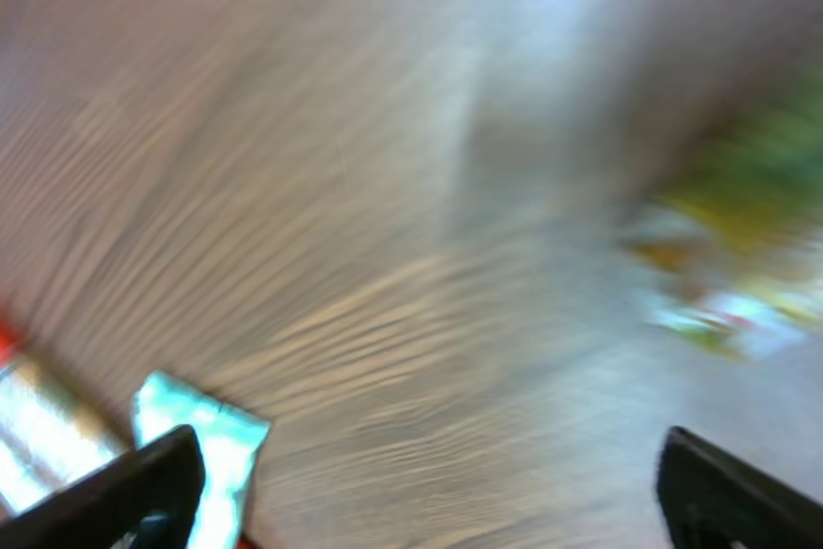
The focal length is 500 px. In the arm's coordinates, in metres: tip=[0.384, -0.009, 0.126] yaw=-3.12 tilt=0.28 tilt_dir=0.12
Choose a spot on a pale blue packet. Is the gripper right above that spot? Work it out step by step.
Pale blue packet: pixel (174, 404)
Going straight down, the gripper lands at: (517, 220)
Offset right in the picture ≈ -0.206 m
Offset up in the picture ≈ -0.143 m
Picture right, in the arm's axes = (cos(yaw), sin(yaw)) = (cos(-3.12), sin(-3.12)) = (-1.000, -0.022)
Picture up, in the arm's axes = (-sin(yaw), cos(yaw)) = (0.022, -1.000)
Move = offset right × picture right + offset up × picture up = -0.206 × (-1.000, -0.022) + (-0.143) × (0.022, -1.000) = (0.203, 0.148) m
New position = tip + move = (0.384, -0.009) + (0.203, 0.148) = (0.587, 0.139) m
Distance to move = √(0.203² + 0.148²) = 0.251 m
Lined up (within 0.02 m)? 0.251 ≥ 0.02, so no
